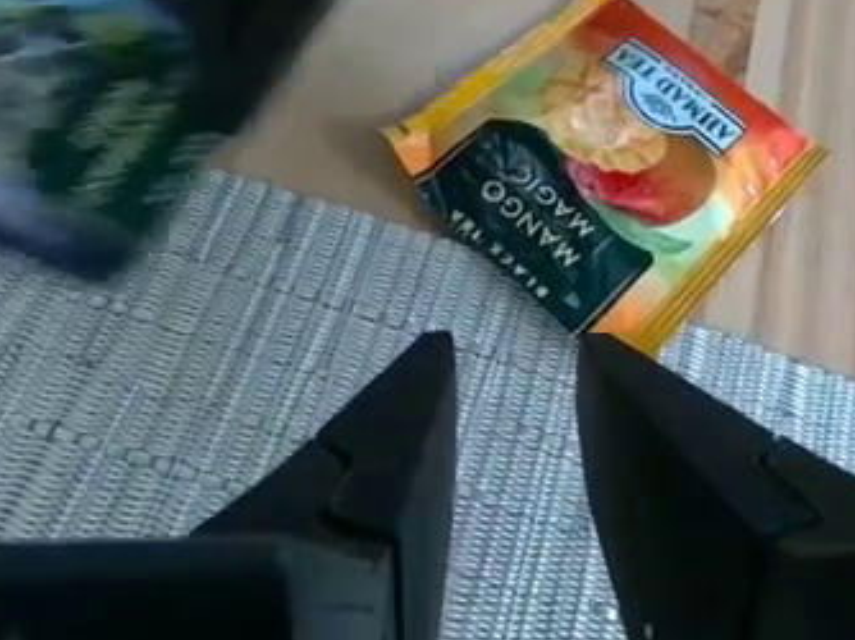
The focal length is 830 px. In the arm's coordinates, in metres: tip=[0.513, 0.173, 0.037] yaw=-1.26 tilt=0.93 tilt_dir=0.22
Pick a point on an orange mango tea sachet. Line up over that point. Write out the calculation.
Orange mango tea sachet: at (602, 167)
Going straight down, the gripper lands at: (491, 442)
Offset right in the picture ~ 0.023 m
Offset up in the picture ~ 0.056 m
Picture right, in the arm's axes = (cos(yaw), sin(yaw)) = (cos(-1.26), sin(-1.26)) = (0.306, -0.952)
Picture up, in the arm's axes = (-sin(yaw), cos(yaw)) = (0.952, 0.306)
Move = offset right * picture right + offset up * picture up = 0.023 * (0.306, -0.952) + 0.056 * (0.952, 0.306) = (0.060, -0.005) m
New position = tip + move = (0.513, 0.173) + (0.060, -0.005) = (0.573, 0.168) m
Distance to move = sqrt(0.060**2 + (-0.005)**2) = 0.060 m
Lined up before moving (within 0.02 m)? 0.060 >= 0.02, so no
